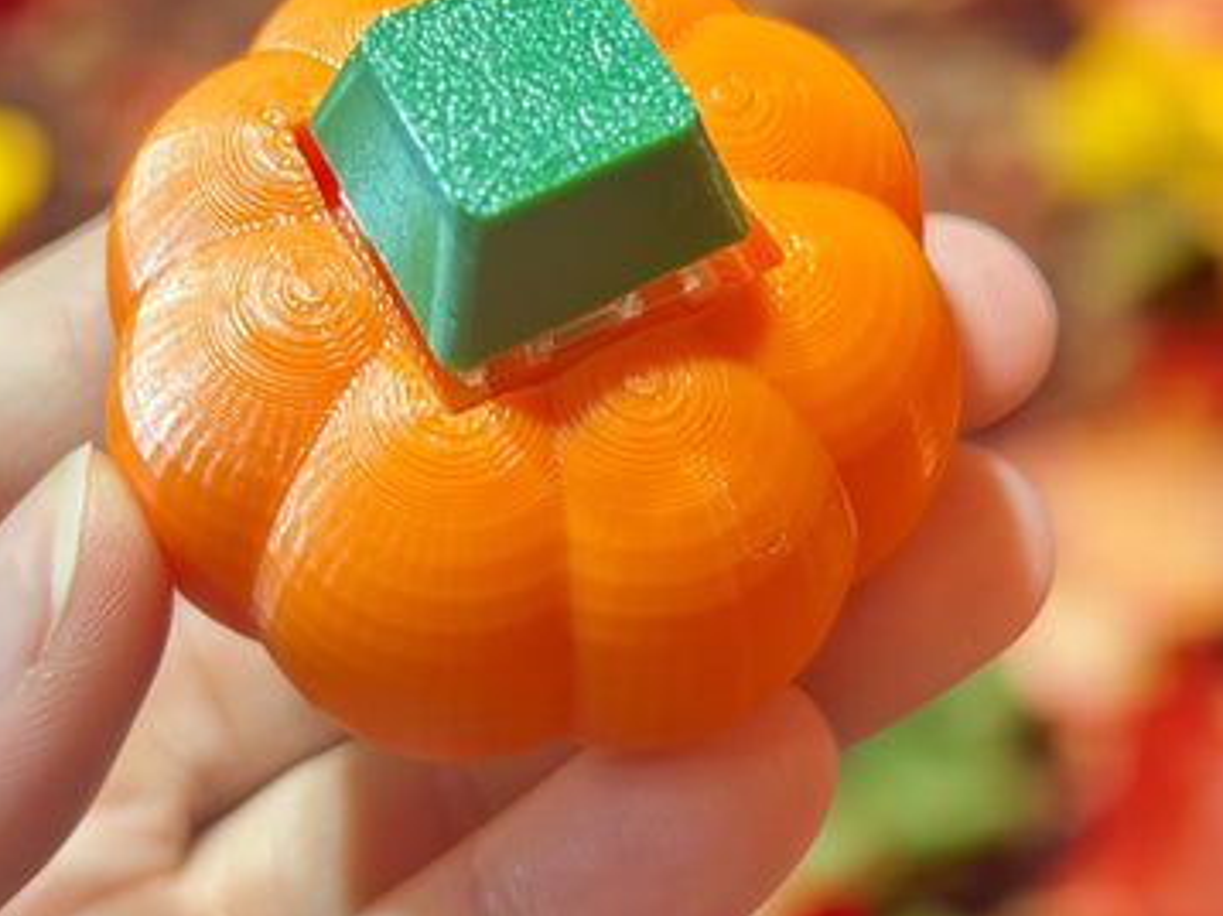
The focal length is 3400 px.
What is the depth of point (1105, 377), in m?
0.277
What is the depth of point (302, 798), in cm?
23.7
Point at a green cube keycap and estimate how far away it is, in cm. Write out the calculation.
Location: (520, 155)
Opposite edges: (363, 39), (681, 268)
Span in pixels = √((681 − 363)² + (268 − 39)²) = 392 px
Physical span ≈ 2.1 cm
Distance = focal length × physical span ÷ span in pixels = 3400 × 2.1 ÷ 392 = 18.2 cm
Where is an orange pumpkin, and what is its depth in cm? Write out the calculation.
Location: (548, 473)
Opposite edges: (111, 391), (951, 411)
Span in pixels = √((951 − 111)² + (411 − 391)²) = 840 px
Physical span ≈ 4.7 cm
Distance = focal length × physical span ÷ span in pixels = 3400 × 4.7 ÷ 840 = 19.0 cm
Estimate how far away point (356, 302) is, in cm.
19.1
